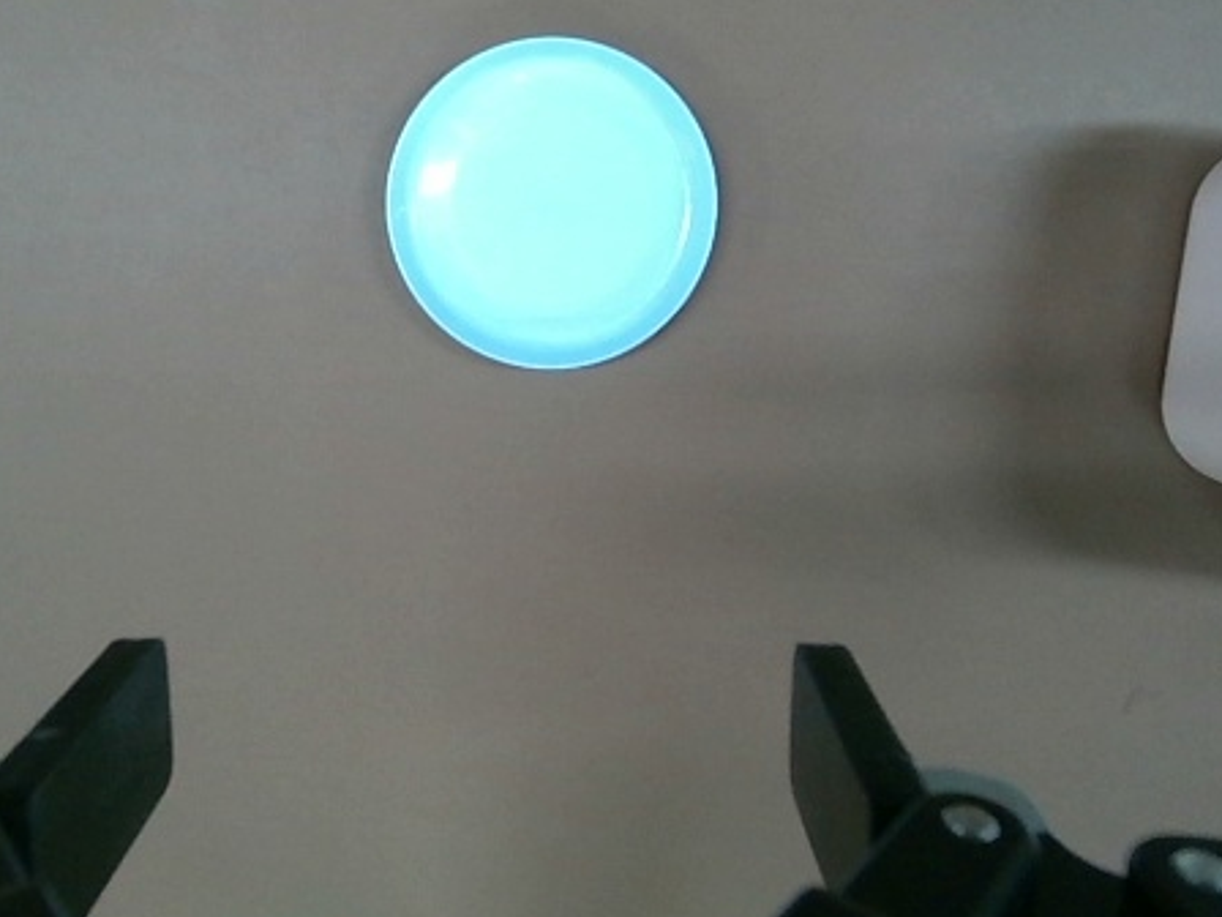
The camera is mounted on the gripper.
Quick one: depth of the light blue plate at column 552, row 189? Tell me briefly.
60.7cm.
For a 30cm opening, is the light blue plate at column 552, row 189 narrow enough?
Yes.
